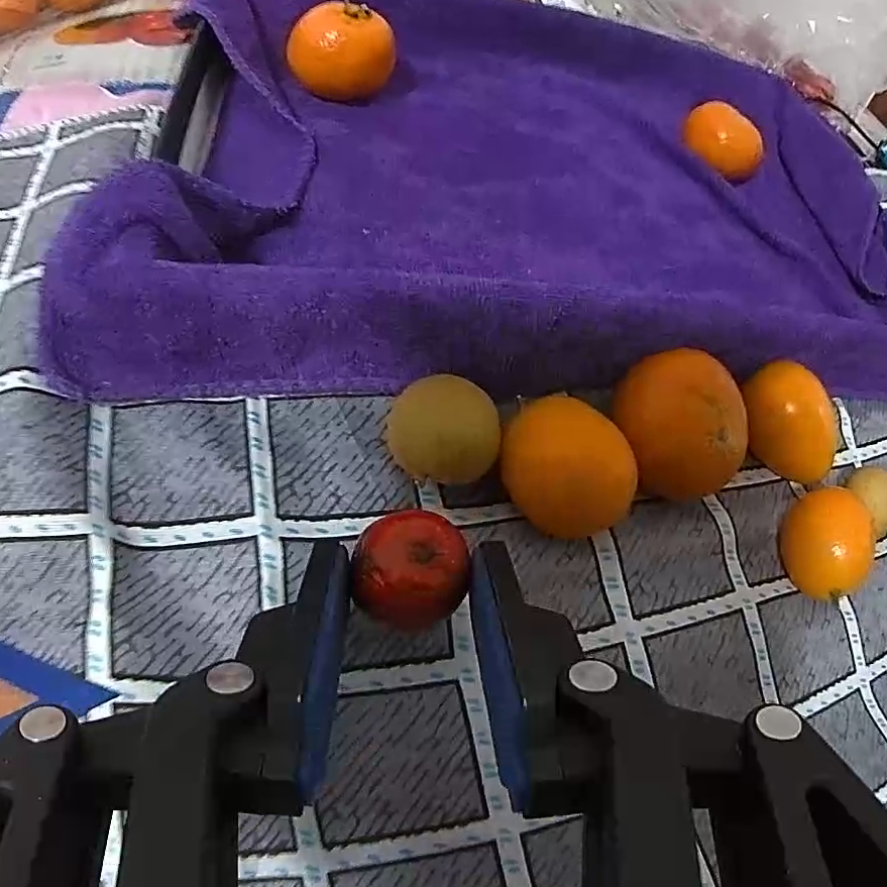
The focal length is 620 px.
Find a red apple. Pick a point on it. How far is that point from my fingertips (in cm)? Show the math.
Where the fingertips would meet: pixel (405, 564), depth ≈ 13.1 cm
Red apple: pixel (409, 564), depth ≈ 10.8 cm
Ahead = object depth - fingertip depth = 10.8 - 13.1 = -2.3 cm
Right of the fingertips ≈ 0.1 cm
Down from the fingertips ≈ -0.6 cm
Straight-line distance = √(ahead² + right² + down²) = √((-2.3)² + 0.1² + (-0.6)²) = 2.4 cm
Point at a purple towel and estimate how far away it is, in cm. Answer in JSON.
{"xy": [516, 222], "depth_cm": 20.8}
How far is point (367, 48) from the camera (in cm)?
21.0
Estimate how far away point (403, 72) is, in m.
0.253
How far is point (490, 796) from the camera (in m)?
0.114
